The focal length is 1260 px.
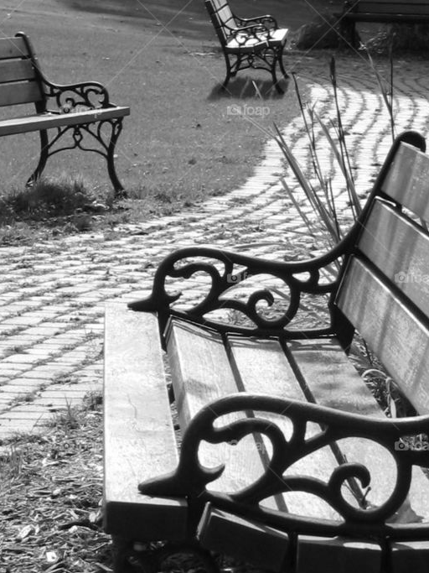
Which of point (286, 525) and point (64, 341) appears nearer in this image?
point (286, 525)

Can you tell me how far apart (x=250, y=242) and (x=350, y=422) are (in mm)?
5272

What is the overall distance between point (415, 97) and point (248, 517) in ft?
42.6

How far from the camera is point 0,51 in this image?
9.78m

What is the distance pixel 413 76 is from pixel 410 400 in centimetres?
1464

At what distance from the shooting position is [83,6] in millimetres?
27137

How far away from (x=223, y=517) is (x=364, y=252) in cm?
173

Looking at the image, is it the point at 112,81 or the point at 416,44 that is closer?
the point at 112,81

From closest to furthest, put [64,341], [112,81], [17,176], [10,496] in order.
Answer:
[10,496]
[64,341]
[17,176]
[112,81]

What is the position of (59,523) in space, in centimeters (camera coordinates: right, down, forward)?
(-43, 66, 356)

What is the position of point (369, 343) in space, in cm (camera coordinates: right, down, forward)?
(47, 17, 379)

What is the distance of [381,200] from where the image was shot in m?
3.89

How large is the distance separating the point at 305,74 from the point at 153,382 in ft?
46.5

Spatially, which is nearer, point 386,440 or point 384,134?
point 386,440

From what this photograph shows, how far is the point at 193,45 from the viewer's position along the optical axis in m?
21.5

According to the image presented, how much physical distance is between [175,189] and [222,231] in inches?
62.4

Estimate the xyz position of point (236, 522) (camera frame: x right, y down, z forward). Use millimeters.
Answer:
(41, 434, 2342)

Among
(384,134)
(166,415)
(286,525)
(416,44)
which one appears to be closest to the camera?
(286,525)

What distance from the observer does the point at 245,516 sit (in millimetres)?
2373

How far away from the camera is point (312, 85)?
15.8 m

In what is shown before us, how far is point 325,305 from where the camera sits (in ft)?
16.6

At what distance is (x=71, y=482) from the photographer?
3.83 metres

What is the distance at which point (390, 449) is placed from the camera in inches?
92.8
